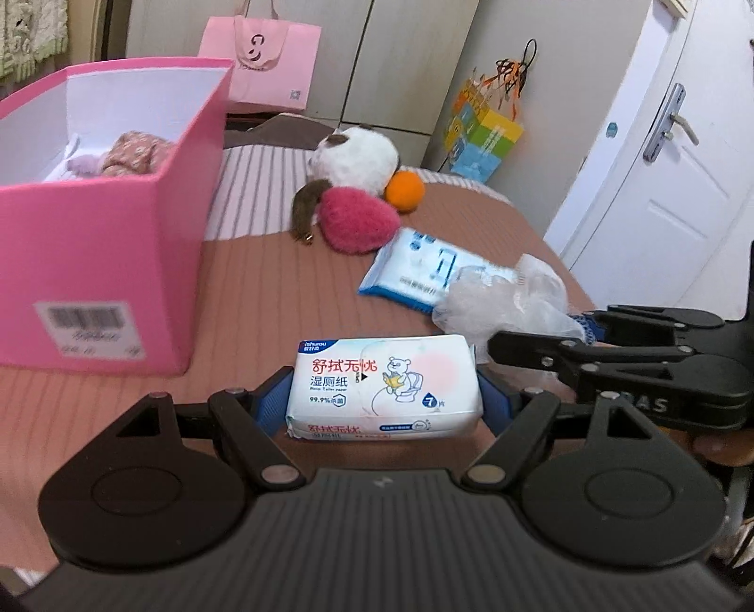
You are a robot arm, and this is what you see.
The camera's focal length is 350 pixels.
Prompt: which one is more distant the pink box near <100, 258> or the blue wipes pack near <412, 270>
Response: the blue wipes pack

Prompt: The red plush near <357, 221> is how far from the camera in cm? A rough figure will do. Don't use digits.
Response: twenty-five centimetres

Prompt: distance from the white plush near <365, 162> to the blue wipes pack near <412, 270> in cm? A rough figure will do. Don't use digits.
Response: eleven centimetres

Prompt: depth from camera for the white plush near <365, 162>
(Unit: cm) A rough figure will do. Don't use digits.
Response: twenty-nine centimetres

Prompt: distance camera the orange ball
(Unit: cm) A rough figure will do. Don't use digits.
Response: thirty-two centimetres

Prompt: How wide does the hand have to open to take the red plush near <357, 221> in cm? A rough figure will do. Don't use digits.
Response: six centimetres

